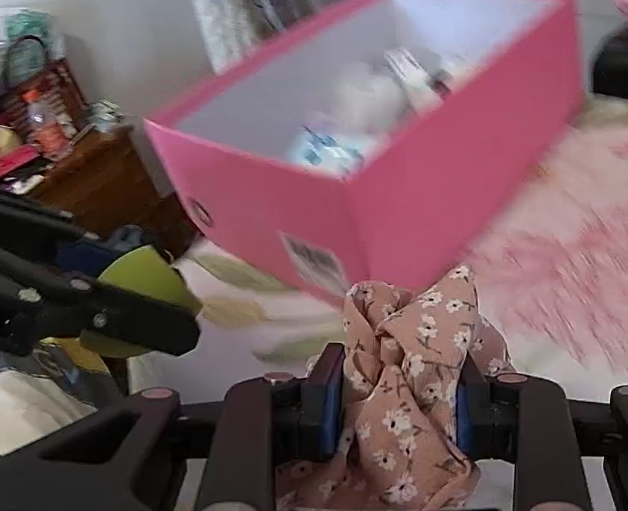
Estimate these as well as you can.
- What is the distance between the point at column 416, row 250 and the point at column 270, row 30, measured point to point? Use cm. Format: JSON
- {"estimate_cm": 143.0}
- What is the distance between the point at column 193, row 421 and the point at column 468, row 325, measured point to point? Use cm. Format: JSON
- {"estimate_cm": 6.5}
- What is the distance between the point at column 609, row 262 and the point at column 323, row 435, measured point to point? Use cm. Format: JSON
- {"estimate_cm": 26.3}
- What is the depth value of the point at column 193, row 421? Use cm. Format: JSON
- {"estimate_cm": 9.3}
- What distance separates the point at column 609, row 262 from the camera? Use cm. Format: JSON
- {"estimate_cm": 29.7}
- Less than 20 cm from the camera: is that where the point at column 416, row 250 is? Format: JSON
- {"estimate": false}
